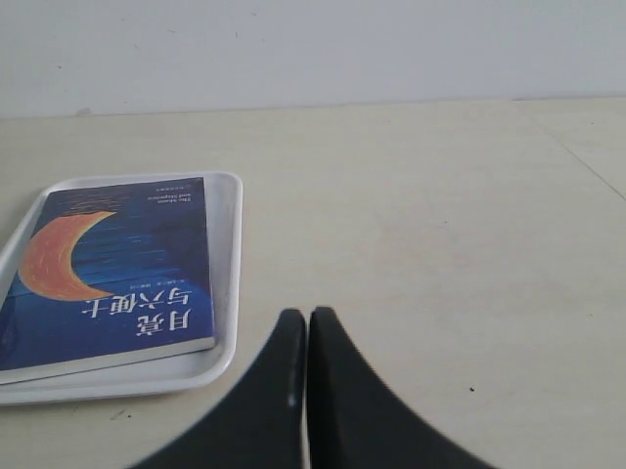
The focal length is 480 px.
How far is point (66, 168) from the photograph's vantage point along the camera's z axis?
543 mm

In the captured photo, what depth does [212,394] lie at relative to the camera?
309 mm

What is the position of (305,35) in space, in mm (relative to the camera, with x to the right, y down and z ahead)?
(-8, -230, 619)

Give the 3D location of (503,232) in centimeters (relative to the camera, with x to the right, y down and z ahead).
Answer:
(17.9, 1.6, 45.2)

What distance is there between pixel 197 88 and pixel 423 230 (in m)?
0.373

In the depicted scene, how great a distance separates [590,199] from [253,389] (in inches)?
20.20

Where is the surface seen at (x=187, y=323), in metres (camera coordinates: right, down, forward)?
(-0.088, 0.077, 0.341)

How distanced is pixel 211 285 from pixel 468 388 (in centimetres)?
20.2

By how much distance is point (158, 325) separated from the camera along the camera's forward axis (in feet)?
1.113

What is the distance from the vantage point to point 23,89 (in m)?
0.626

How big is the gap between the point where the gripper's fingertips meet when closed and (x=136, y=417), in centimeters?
22.4

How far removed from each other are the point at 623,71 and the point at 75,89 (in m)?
0.762

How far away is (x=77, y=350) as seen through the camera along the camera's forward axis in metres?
0.322

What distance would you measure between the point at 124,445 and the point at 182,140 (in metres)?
0.398

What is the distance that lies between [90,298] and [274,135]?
1.073 ft

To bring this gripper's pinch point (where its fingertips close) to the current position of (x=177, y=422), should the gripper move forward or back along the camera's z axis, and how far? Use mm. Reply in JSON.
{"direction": "forward", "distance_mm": 173}

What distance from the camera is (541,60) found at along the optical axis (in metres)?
0.677

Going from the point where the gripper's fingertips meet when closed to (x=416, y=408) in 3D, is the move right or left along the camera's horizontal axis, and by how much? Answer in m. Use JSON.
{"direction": "right", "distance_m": 0.065}

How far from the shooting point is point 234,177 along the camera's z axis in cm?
51.1

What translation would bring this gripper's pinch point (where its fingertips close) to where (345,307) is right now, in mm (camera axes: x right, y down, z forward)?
(27, 39, 252)

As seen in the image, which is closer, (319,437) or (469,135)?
(319,437)

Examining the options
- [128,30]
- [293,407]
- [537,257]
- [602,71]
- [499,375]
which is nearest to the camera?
[293,407]

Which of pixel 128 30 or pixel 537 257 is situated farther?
pixel 128 30

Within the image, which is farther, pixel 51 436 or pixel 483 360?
pixel 483 360

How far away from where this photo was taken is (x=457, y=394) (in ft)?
1.017

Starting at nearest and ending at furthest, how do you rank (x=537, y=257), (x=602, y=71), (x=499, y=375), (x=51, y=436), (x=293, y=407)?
1. (x=293, y=407)
2. (x=51, y=436)
3. (x=499, y=375)
4. (x=537, y=257)
5. (x=602, y=71)

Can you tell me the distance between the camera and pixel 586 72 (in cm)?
69.7
